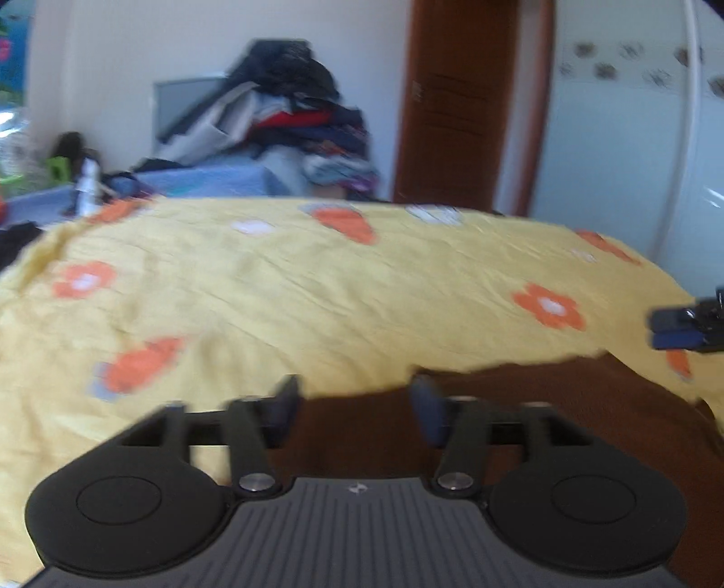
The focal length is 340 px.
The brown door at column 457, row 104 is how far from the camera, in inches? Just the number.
82.0
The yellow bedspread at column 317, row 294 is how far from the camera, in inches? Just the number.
13.5
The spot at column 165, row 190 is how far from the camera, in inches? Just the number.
29.2
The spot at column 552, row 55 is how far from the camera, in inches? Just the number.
39.5
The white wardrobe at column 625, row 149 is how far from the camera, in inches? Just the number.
31.0
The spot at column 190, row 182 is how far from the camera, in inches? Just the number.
29.9
